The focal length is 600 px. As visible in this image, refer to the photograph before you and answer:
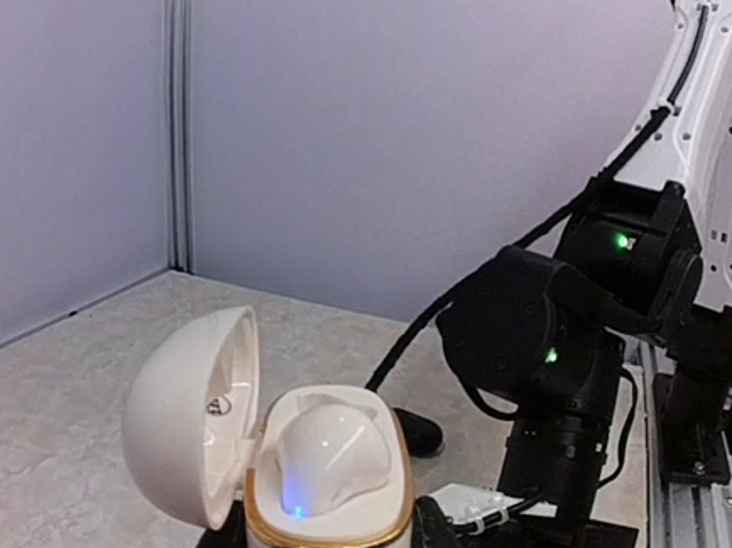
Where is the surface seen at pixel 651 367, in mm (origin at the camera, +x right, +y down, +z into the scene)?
(359, 121, 689)

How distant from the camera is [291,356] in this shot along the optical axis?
2.234 feet

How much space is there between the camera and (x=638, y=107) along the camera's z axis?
0.671 meters

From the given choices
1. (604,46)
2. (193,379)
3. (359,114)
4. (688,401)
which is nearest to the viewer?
(193,379)

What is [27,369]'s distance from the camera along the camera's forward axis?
1.939 ft

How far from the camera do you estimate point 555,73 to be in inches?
27.44

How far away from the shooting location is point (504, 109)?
73.7 centimetres

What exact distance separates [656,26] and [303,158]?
0.526m

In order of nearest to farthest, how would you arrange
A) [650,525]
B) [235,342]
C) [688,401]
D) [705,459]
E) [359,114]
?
1. [235,342]
2. [650,525]
3. [705,459]
4. [688,401]
5. [359,114]

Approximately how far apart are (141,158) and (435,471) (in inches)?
25.56

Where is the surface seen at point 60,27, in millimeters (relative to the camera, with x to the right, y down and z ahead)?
(-394, -315, 655)

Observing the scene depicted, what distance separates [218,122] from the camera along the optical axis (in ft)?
2.953

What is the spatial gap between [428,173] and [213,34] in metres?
0.401

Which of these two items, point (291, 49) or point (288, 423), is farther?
point (291, 49)

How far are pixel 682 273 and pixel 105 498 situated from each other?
1.429 feet

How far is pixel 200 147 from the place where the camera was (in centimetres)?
92.6

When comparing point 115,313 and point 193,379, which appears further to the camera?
point 115,313

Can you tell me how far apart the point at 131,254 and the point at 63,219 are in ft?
0.526

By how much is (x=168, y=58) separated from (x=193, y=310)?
407 mm

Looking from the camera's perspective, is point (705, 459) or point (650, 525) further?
point (705, 459)

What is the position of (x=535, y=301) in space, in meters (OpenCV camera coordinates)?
(0.075, 0.013, 0.257)

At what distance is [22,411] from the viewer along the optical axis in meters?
0.515

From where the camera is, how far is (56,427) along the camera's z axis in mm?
500
